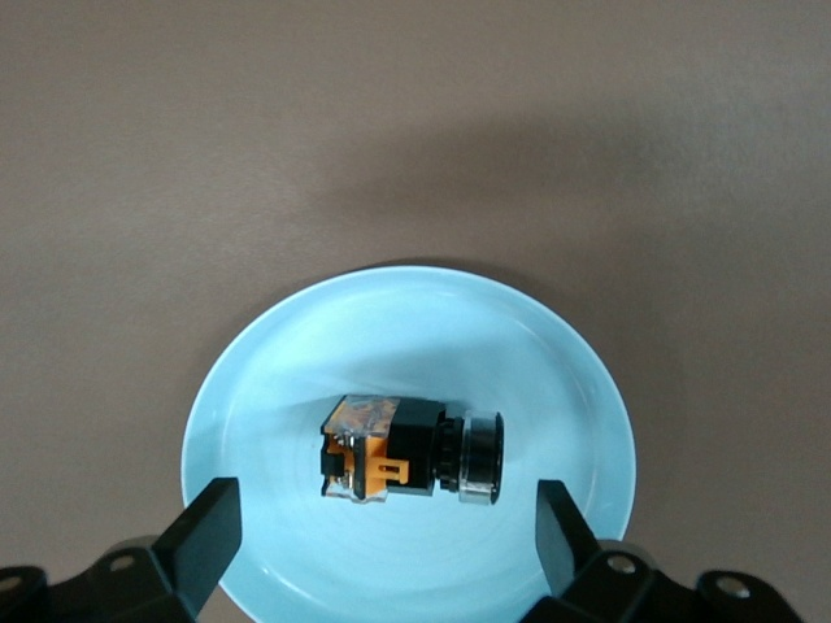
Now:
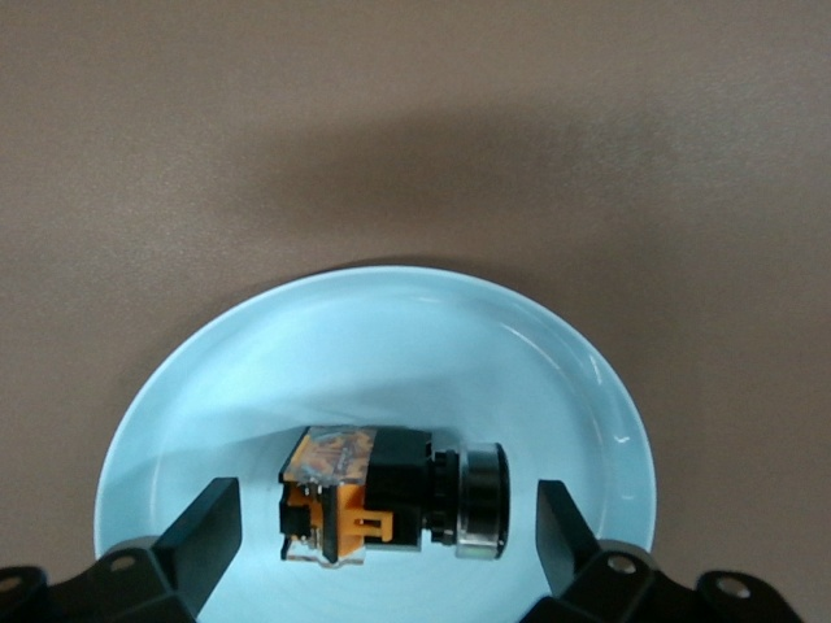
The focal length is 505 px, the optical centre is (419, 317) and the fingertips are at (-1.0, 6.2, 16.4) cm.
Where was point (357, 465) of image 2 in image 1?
[382, 423]
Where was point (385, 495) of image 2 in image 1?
[403, 447]
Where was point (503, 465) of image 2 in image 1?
[499, 428]
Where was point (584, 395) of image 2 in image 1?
[576, 378]
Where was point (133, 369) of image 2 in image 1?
[209, 344]
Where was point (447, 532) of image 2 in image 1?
[452, 481]
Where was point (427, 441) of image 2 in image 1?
[441, 410]
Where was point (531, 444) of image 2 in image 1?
[529, 416]
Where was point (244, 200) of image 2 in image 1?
[297, 212]
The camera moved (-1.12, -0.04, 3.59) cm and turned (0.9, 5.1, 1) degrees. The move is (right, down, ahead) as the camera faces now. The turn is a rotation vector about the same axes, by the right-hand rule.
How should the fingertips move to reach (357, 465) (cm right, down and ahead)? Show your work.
In image 1: (382, 423)
Lens distortion: small
With the camera's turn undone = (382, 423) rotated by (-0.9, -5.1, -1) degrees = (338, 434)
Shift in y = 434 − 465 = -31 px
Pixels from centre = 434 − 317 = 117 px
Depth = (focal length × move down − pixels from centre × move ahead) ÷ shift = (505 × (-0.04) − 117 × 3.59) ÷ (-31) = (-20.2 − 420.03) ÷ (-31) = -440.23 ÷ (-31) = 14.2 cm
Right of the camera = (x − centre x) × depth ÷ focal length = (357 − 419) × 14.2 ÷ 505 = -1.7 cm
Down from the camera = (y − centre y) × depth ÷ focal length = (465 − 317) × 14.2 ÷ 505 = 4.2 cm
Offset = (right, down, depth) − fingertips = (-1.7, 4.2, 14.2) − (-1.0, 6.2, 16.4) = (-0.7, -2.0, -2.2) cm
Between the fingers? no
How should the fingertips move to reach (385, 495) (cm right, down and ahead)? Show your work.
In image 1: (403, 447)
Lens distortion: small
With the camera's turn undone = (403, 447) rotated by (-0.9, -5.1, -1) degrees = (360, 457)
Shift in y = 457 − 495 = -38 px
Pixels from centre = 457 − 317 = 140 px
Depth = (focal length × move down − pixels from centre × move ahead) ÷ shift = (505 × (-0.04) − 140 × 3.59) ÷ (-38) = (-20.2 − 502.6) ÷ (-38) = -522.8 ÷ (-38) = 13.8 cm
Right of the camera = (x − centre x) × depth ÷ focal length = (385 − 419) × 13.8 ÷ 505 = -0.9 cm
Down from the camera = (y − centre y) × depth ÷ focal length = (495 − 317) × 13.8 ÷ 505 = 4.9 cm
Offset = (right, down, depth) − fingertips = (-0.9, 4.9, 13.8) − (-1.0, 6.2, 16.4) = (0.1, -1.3, -2.6) cm
Between the fingers? maybe
